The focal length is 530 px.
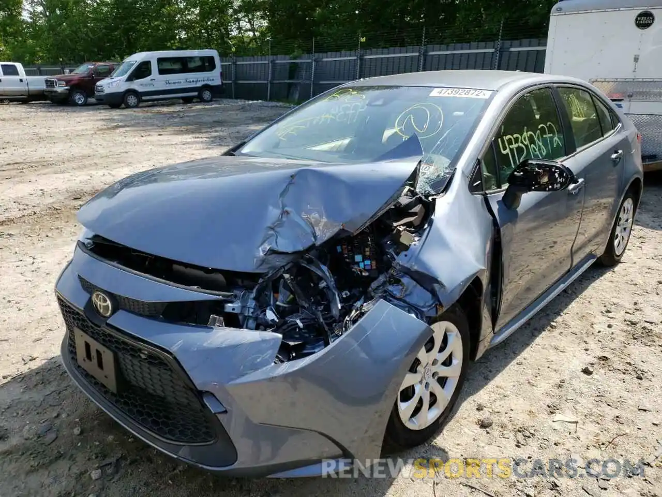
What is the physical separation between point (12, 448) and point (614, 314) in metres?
3.78

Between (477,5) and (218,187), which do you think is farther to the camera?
(477,5)

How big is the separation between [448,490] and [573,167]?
2.16 meters

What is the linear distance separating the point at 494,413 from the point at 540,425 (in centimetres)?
22

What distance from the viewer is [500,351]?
3305 mm

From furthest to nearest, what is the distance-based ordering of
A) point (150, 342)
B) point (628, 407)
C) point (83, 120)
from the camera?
1. point (83, 120)
2. point (628, 407)
3. point (150, 342)

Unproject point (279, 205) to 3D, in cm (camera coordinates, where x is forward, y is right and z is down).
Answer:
(217, -21, -18)

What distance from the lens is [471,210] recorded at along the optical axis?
250cm

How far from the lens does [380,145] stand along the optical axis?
9.77 ft

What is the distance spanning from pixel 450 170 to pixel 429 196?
0.92 feet

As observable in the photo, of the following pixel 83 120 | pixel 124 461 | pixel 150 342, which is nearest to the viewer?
pixel 150 342

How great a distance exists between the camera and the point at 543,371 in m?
3.08

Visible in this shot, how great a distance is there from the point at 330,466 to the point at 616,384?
1.93 meters

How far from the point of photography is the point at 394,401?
2062mm

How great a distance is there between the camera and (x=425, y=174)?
257cm

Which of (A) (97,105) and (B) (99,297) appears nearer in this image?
(B) (99,297)

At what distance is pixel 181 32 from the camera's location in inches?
1335

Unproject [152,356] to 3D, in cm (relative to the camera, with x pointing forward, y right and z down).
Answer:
(193, -66, 40)

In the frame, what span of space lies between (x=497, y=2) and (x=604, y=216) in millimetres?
17983

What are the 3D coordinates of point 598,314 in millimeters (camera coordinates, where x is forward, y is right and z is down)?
(3773, 1923, 474)

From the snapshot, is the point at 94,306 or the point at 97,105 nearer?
the point at 94,306

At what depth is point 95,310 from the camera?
2117 millimetres

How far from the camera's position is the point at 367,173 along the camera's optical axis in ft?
7.39
